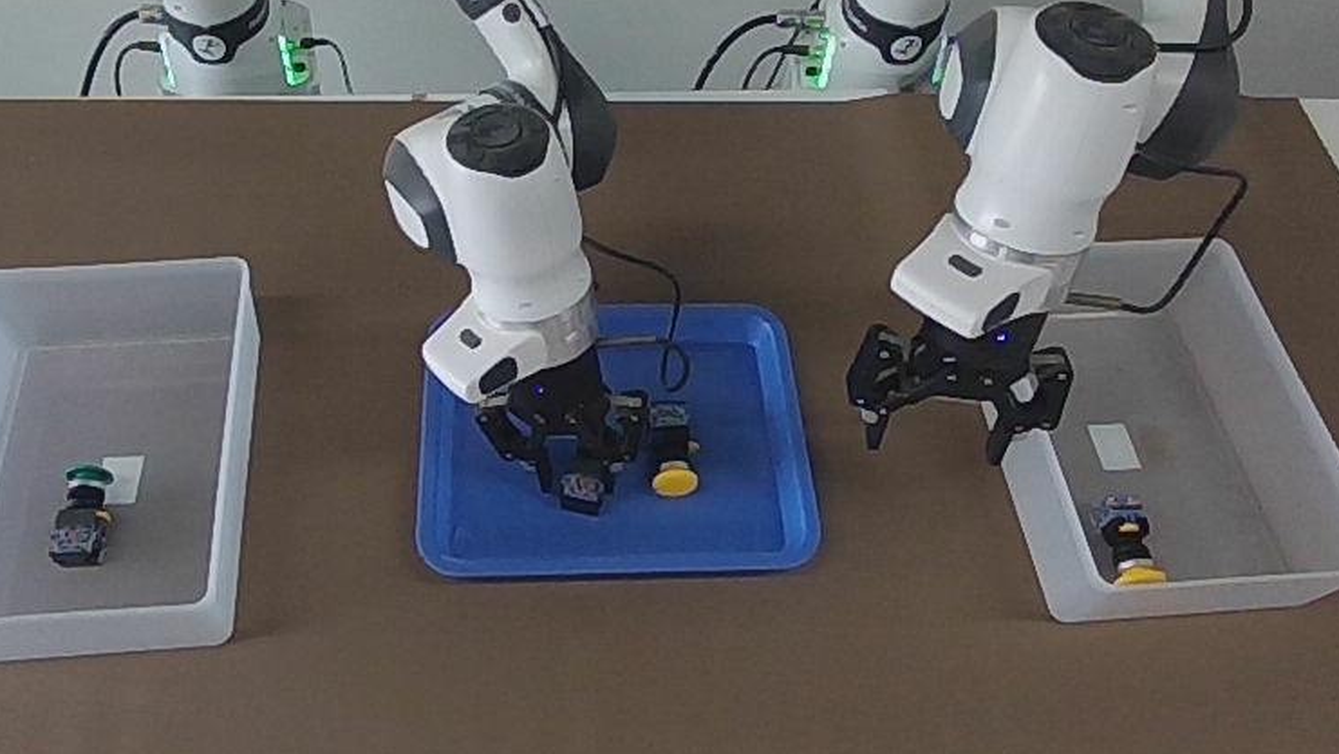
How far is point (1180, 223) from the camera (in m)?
1.157
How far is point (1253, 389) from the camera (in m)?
0.982
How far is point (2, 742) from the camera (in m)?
0.831
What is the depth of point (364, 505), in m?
0.951
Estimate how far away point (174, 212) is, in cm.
114.0
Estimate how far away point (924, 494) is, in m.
0.968
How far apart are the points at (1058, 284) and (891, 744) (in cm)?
38.1
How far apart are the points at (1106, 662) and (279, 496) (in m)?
0.694
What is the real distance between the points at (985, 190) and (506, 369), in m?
0.336
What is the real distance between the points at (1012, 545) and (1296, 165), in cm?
61.9
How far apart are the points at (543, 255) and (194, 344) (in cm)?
45.7
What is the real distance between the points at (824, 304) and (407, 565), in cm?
47.5
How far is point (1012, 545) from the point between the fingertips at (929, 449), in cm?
16.6
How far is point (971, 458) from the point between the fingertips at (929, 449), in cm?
16.8
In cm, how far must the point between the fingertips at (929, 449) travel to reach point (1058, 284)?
19.5
